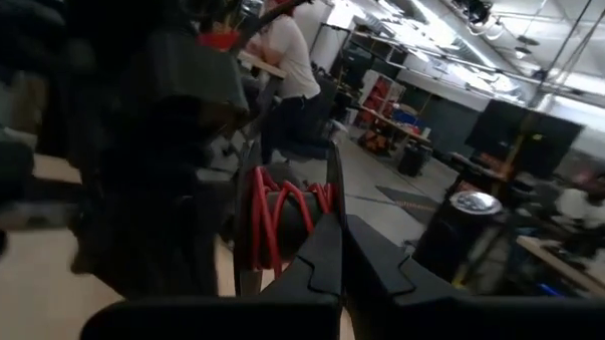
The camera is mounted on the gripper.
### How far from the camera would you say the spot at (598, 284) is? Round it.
174 cm.

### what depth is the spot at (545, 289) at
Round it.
183 cm.

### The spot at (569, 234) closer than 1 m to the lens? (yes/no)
No.

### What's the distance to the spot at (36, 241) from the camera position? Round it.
43 cm.

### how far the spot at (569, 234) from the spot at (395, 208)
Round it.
203 cm.

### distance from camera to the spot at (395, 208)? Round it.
401 cm.

